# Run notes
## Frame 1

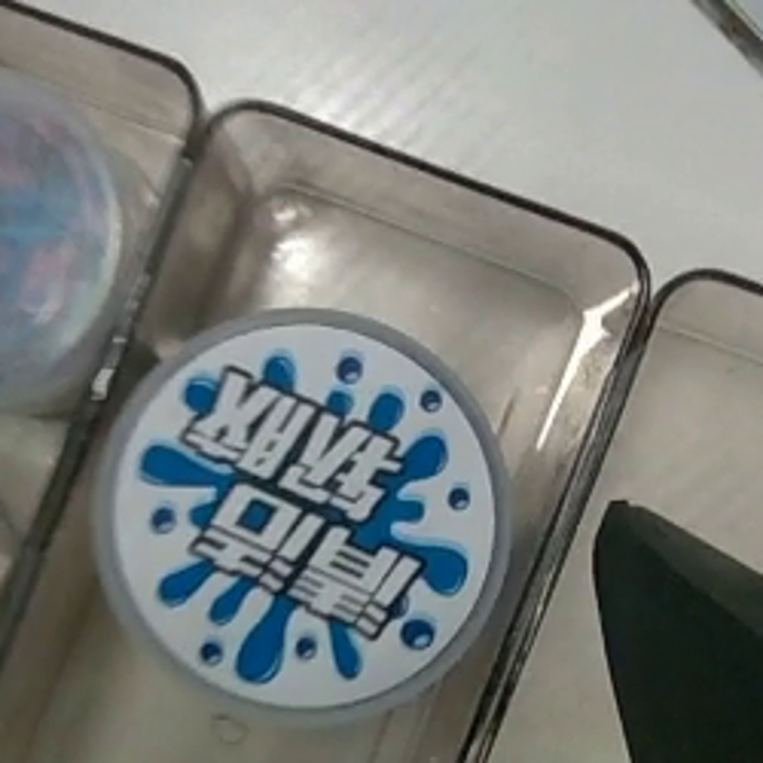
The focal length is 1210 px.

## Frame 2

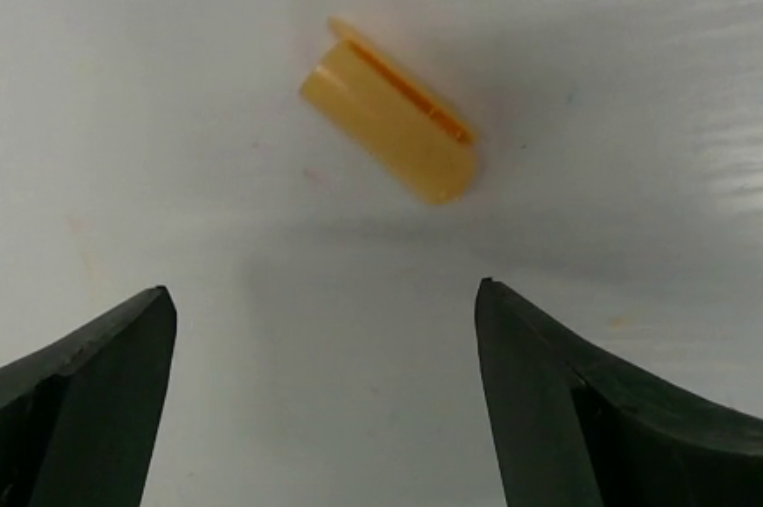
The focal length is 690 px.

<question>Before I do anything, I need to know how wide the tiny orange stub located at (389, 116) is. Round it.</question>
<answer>0.02 metres.</answer>
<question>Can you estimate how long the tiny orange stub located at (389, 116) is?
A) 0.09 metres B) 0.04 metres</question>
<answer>B)</answer>
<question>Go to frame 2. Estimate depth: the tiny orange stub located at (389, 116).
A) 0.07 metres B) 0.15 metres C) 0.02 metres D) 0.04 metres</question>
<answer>B)</answer>
